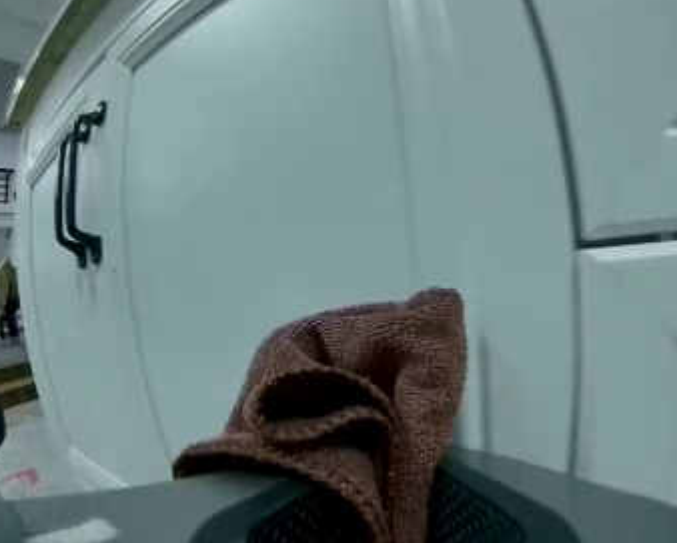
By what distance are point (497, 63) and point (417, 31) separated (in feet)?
0.109

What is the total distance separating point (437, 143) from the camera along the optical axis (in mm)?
93

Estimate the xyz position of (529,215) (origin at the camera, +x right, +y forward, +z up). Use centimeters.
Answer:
(5.7, 8.0, 1.8)

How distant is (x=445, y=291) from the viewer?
3.56 inches

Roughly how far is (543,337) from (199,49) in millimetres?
221

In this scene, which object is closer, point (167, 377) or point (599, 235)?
point (599, 235)

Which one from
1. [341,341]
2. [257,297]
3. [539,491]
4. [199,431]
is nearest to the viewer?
[539,491]

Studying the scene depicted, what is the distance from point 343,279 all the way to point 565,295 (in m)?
0.076

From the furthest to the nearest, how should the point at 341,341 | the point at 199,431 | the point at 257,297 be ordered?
the point at 199,431 > the point at 257,297 > the point at 341,341

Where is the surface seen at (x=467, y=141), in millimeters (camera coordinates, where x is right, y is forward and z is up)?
(40, 88, 43)

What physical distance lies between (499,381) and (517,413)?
1.4cm

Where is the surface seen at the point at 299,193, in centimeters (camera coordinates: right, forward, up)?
(-1.6, 12.0, 3.1)

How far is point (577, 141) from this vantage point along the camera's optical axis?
7.1cm

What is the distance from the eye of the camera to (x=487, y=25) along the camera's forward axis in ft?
0.267

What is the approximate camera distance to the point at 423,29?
9.3cm

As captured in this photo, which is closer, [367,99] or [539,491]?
[539,491]

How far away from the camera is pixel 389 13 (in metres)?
0.100

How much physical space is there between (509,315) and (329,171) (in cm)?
8.2

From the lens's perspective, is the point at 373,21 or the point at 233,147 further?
the point at 233,147

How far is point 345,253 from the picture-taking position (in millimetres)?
111

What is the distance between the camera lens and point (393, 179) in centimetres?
10.2

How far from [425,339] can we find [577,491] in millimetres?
57

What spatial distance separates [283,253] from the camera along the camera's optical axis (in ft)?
0.410
